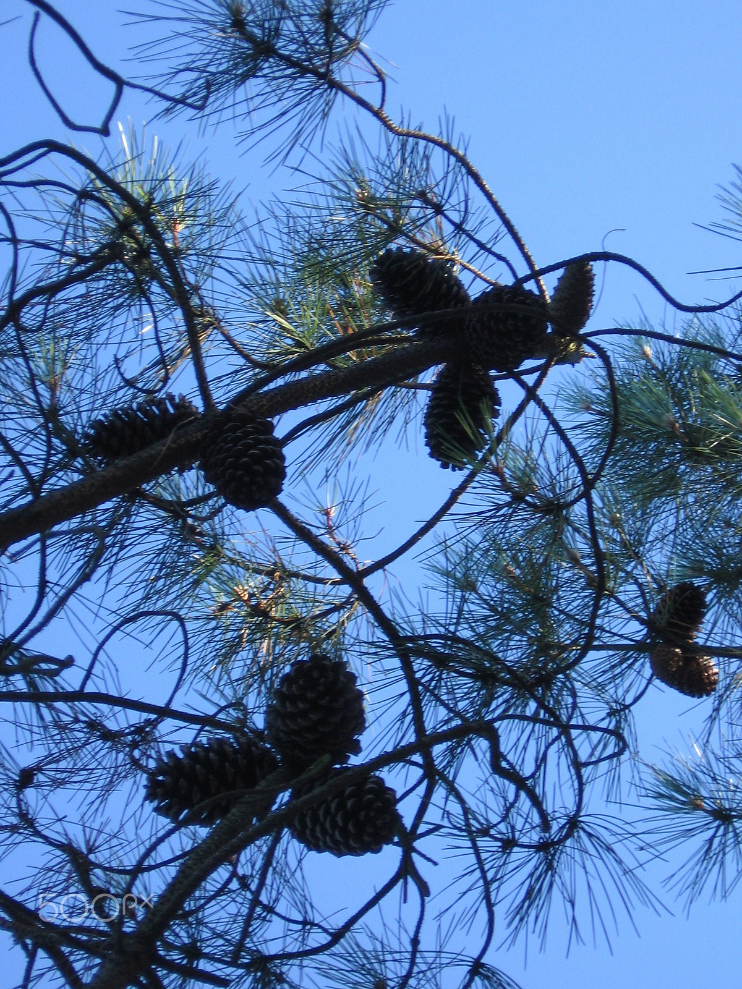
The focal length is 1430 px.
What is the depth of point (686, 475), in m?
1.273
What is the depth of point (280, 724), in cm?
109.4
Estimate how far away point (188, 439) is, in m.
1.161
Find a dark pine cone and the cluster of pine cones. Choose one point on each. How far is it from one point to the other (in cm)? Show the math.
Dark pine cone: at (208, 779), depth ≈ 107.5 cm
Cluster of pine cones: at (293, 746), depth ≈ 109.8 cm
Offset in the image plane ≈ 6.6 cm
Depth offset = 109.8 - 107.5 = 2.3 cm
Straight-line distance = √(offset in the image plane² + depth offset²) = √(6.6² + 2.3²) = 7.0 cm
